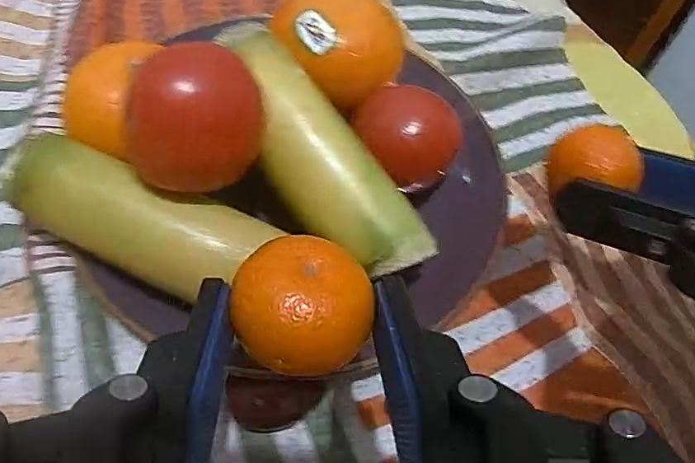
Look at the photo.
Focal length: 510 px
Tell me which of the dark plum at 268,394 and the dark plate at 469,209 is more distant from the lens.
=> the dark plate
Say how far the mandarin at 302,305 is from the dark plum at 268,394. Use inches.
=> ~2.6 inches
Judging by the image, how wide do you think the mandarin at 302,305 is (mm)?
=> ~32 millimetres
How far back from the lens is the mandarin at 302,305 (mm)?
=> ~103 millimetres
